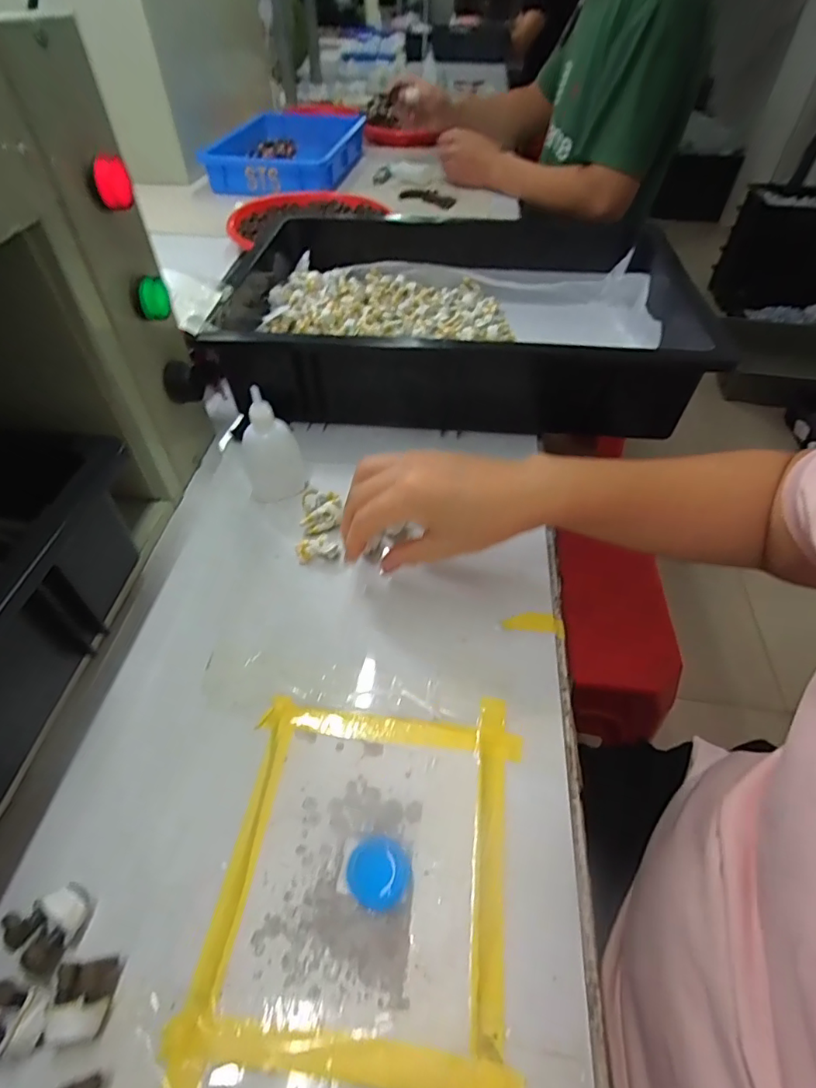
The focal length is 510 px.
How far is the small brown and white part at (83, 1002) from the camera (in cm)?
21.3
